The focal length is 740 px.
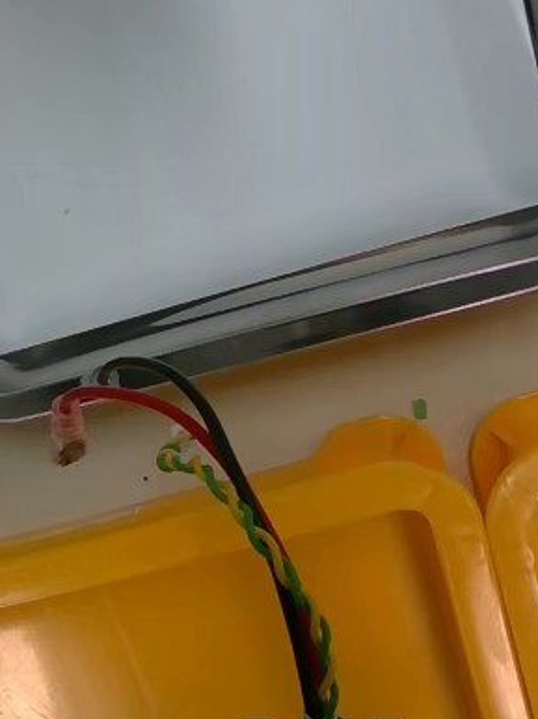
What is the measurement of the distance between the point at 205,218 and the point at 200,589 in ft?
0.49

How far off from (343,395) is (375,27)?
0.13 m

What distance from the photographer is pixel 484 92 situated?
0.24 m

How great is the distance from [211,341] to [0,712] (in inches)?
8.12

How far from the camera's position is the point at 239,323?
0.25 meters

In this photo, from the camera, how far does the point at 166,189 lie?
26.2 cm

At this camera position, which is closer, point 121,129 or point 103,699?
point 121,129

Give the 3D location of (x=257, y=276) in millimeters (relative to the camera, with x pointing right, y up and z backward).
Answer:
(-4, 29, -266)

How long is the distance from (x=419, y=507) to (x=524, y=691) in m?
0.07

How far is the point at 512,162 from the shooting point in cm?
24.8

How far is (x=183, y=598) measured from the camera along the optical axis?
30.3cm

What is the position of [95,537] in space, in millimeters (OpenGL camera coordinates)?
(-53, -55, -229)

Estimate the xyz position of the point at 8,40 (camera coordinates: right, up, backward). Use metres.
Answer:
(-0.088, 0.108, -0.257)

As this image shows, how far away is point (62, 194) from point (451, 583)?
0.612ft

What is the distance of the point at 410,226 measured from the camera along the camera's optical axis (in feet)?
0.84

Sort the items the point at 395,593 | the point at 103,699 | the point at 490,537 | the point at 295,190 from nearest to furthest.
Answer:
the point at 490,537 < the point at 295,190 < the point at 395,593 < the point at 103,699

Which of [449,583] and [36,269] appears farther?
[36,269]

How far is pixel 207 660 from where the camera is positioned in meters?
0.31

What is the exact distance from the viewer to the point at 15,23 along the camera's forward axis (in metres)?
0.26

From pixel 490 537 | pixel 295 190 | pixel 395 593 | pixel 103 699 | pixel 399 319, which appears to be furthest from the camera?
pixel 103 699

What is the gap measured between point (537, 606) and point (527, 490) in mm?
40

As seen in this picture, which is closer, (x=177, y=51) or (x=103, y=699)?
(x=177, y=51)

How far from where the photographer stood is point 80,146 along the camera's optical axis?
262mm
